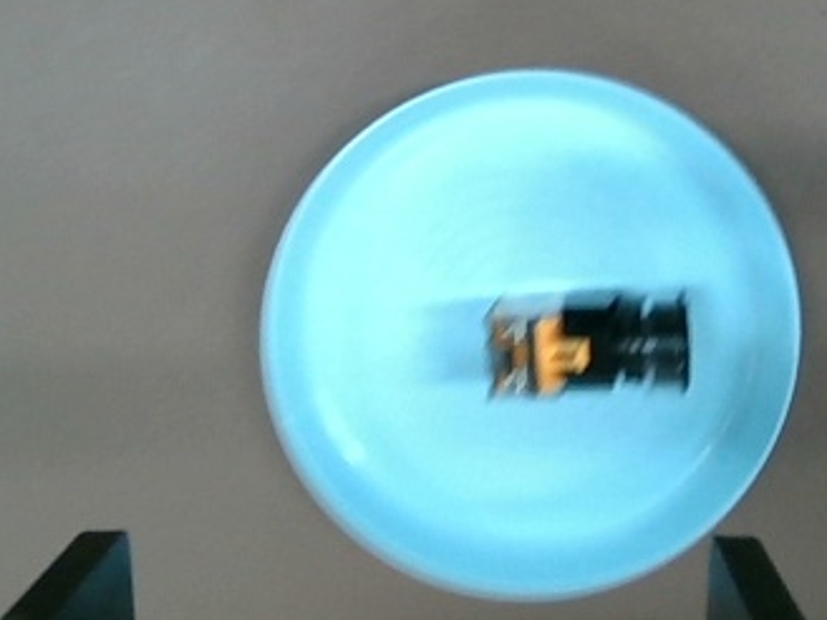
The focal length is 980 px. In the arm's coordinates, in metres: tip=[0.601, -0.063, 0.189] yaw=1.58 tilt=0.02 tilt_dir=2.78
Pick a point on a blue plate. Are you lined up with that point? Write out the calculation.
Blue plate: pixel (520, 182)
Spot straight below the gripper: (451, 355)
Gap right in the picture ≈ 0.027 m
Gap up in the picture ≈ 0.063 m
Picture right, in the arm's axes = (cos(yaw), sin(yaw)) = (cos(1.58), sin(1.58)) = (-0.009, 1.000)
Picture up, in the arm's axes = (-sin(yaw), cos(yaw)) = (-1.000, -0.009)
Move = gap right * picture right + gap up * picture up = 0.027 * (-0.009, 1.000) + 0.063 * (-1.000, -0.009) = (-0.063, 0.026) m
Target = tip + move = (0.601, -0.063) + (-0.063, 0.026) = (0.538, -0.037) m
Distance to move = sqrt((-0.063)^2 + 0.026^2) = 0.068 m
Lined up (within 0.02 m)? 0.068 >= 0.02, so no
